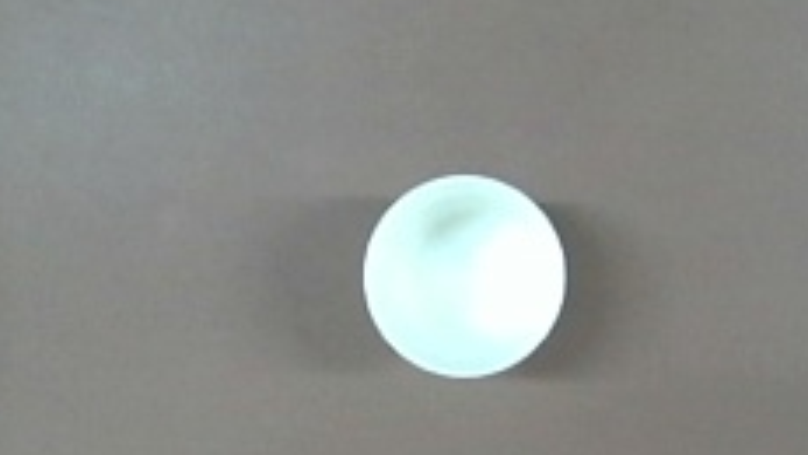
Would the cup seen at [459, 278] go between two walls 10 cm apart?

yes

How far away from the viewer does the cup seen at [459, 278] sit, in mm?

536 mm

